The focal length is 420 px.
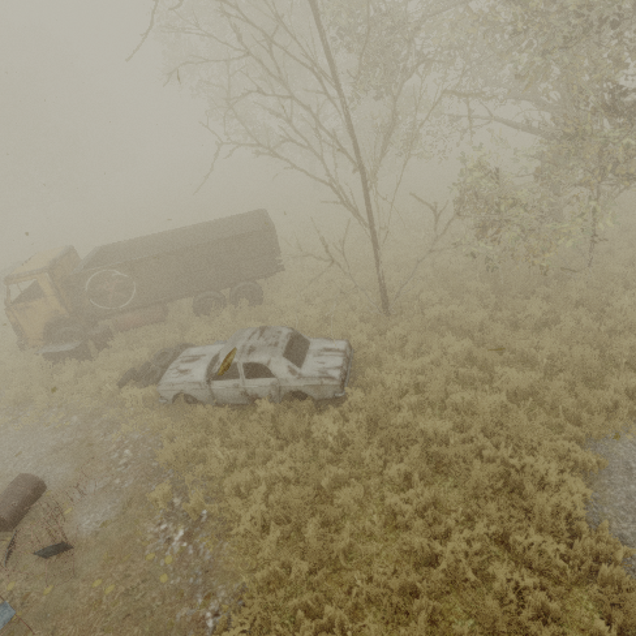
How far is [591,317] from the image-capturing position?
9667 mm

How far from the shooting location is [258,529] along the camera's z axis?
21.1 feet

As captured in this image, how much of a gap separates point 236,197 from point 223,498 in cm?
2637

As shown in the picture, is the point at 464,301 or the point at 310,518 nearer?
the point at 310,518

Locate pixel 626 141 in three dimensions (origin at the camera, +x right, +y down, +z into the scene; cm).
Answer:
(566, -324, 750)

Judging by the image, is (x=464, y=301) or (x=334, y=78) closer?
(x=334, y=78)

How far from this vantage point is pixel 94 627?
228 inches

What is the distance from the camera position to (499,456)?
6.73 metres

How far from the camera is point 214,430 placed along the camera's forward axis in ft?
28.3

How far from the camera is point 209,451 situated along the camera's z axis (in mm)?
7767

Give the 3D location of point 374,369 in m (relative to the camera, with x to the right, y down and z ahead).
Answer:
(1.34, 1.20, 9.73)

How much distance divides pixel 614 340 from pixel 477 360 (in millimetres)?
2712

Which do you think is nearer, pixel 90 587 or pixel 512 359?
pixel 90 587

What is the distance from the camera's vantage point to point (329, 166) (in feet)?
105

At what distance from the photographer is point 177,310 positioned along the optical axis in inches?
566

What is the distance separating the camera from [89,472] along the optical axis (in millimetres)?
8510

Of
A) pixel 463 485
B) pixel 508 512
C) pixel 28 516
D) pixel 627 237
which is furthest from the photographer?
pixel 627 237

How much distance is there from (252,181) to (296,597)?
33700 millimetres

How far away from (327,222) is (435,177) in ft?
27.7

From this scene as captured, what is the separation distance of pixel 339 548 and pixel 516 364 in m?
5.40

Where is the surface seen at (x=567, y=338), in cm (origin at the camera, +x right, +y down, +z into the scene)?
(539, 44, 887)

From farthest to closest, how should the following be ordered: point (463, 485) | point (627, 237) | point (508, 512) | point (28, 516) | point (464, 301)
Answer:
point (627, 237) > point (464, 301) > point (28, 516) > point (463, 485) > point (508, 512)
